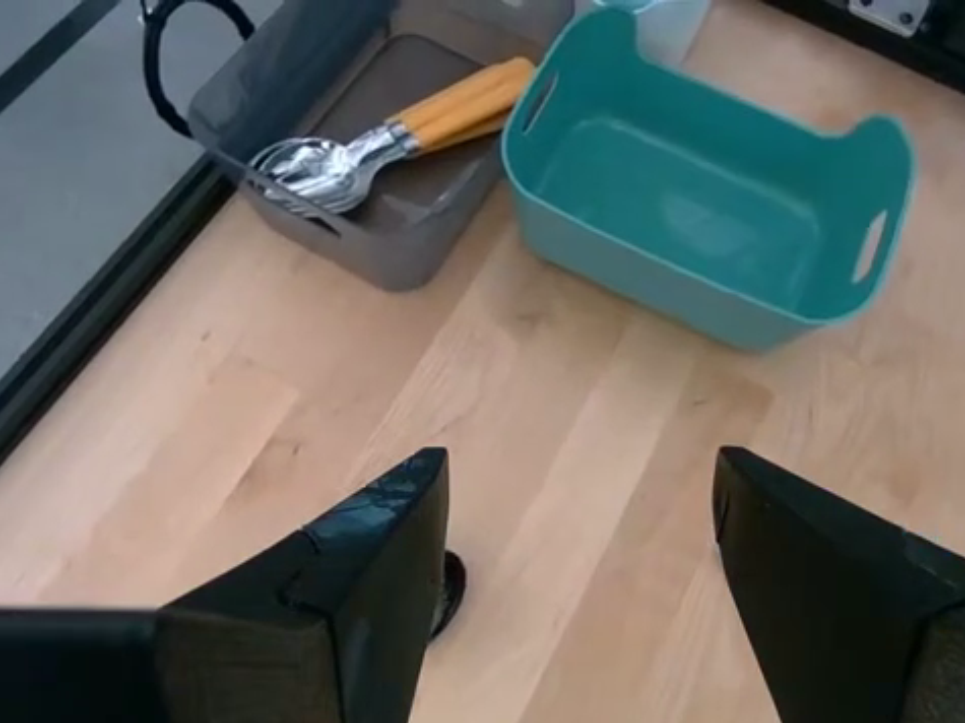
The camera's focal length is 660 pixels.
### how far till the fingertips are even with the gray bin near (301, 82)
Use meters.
0.348m.

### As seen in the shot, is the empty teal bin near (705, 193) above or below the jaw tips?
Above.

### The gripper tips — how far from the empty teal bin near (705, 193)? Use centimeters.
35.9cm.

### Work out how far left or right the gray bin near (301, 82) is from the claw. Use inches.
Left 5.7in.

